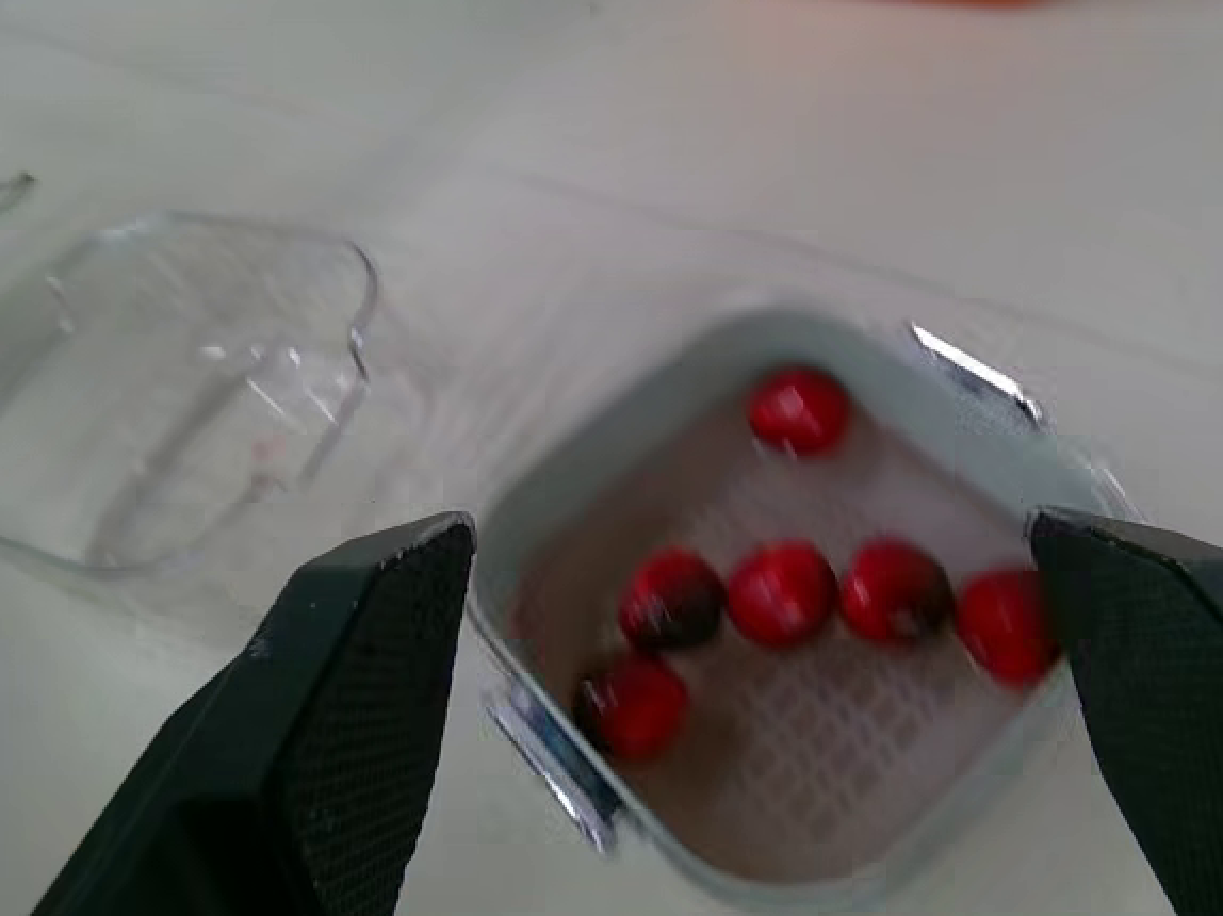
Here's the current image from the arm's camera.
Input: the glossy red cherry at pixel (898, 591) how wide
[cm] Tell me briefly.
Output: About 3.0 cm across.
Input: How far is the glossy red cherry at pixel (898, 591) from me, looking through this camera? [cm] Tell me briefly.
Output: 22.9 cm from the camera.
